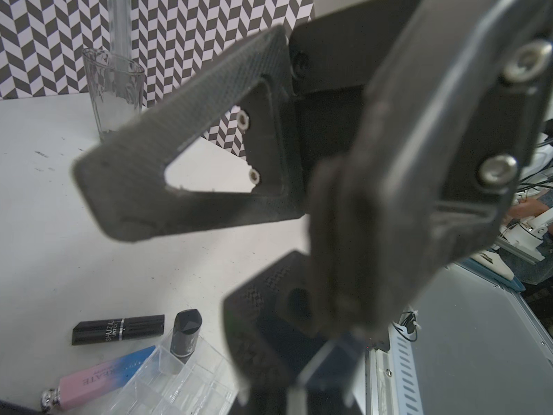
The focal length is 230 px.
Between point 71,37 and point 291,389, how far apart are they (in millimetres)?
750

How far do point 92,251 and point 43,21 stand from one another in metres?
0.469

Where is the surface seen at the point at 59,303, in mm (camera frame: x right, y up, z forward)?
(-231, -96, 252)

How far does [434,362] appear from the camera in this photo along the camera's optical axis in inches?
14.01

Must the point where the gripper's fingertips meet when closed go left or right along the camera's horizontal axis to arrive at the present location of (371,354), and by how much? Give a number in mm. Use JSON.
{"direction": "right", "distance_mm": 137}

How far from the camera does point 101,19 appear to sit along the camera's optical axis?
57.3 centimetres

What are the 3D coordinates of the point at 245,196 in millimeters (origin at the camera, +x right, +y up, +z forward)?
(-10, 3, 82)

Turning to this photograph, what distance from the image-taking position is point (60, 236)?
12.14 inches

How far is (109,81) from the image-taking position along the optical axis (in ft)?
1.375

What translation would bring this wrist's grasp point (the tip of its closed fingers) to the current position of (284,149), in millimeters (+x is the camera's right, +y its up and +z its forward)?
(-1, 78, 3)

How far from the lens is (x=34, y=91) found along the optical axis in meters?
0.513

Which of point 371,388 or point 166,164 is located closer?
point 166,164

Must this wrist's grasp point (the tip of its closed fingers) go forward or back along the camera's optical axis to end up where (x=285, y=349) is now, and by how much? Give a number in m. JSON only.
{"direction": "back", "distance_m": 0.024}

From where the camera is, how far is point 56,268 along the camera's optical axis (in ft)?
0.911

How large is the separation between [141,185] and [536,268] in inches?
54.31

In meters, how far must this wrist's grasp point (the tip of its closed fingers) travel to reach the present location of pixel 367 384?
0.285

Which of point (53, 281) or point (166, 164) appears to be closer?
point (166, 164)

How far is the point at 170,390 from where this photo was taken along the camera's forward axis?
8.78 inches

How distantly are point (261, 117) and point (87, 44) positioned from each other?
0.706 meters

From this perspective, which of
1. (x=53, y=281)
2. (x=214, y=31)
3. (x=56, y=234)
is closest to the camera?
(x=53, y=281)

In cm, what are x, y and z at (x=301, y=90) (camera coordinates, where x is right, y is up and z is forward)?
(1.0, 4.2, 9.2)

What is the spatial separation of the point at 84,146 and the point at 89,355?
0.385 meters

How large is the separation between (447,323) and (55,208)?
2.283 feet

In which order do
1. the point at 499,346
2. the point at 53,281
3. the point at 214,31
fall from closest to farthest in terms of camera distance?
the point at 53,281
the point at 499,346
the point at 214,31

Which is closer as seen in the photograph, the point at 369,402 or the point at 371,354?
the point at 369,402

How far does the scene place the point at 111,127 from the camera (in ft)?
1.477

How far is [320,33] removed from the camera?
81mm
